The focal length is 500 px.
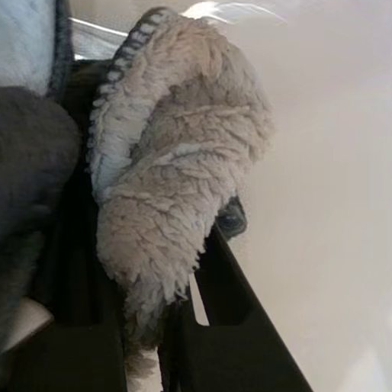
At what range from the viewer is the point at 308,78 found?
13.8cm

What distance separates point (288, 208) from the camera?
14.2 centimetres

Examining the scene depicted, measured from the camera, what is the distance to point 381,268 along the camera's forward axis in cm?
14.9

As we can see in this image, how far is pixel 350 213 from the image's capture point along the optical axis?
0.144m

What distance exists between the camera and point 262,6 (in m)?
0.134

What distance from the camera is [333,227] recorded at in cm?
14.4

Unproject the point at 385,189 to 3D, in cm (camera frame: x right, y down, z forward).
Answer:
(4.8, -0.2, 14.5)

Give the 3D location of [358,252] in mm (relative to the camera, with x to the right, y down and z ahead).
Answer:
(42, 15, 146)

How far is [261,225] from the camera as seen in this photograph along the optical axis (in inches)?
5.53

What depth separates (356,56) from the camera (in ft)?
0.455

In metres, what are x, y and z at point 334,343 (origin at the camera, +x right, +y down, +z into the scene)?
(0.037, 0.041, 0.150)

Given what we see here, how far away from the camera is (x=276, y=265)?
0.142 m
